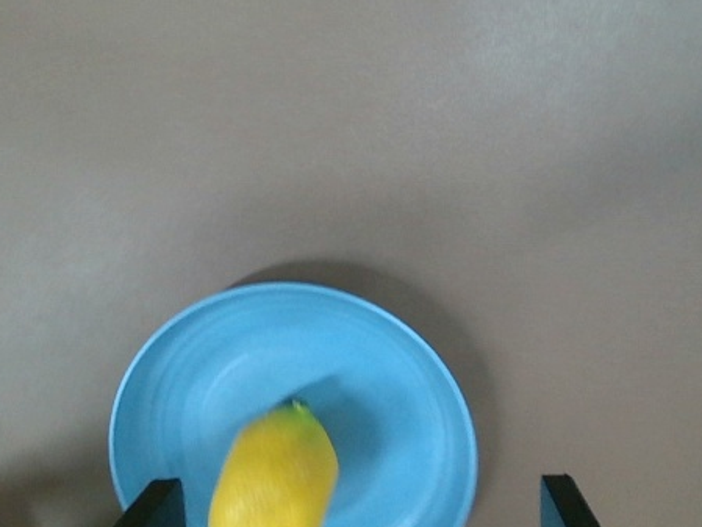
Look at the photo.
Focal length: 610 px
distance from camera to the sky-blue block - Can't see any sky-blue block
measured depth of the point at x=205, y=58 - 323 mm
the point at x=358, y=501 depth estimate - 355 mm
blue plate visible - True
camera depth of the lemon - 303 mm
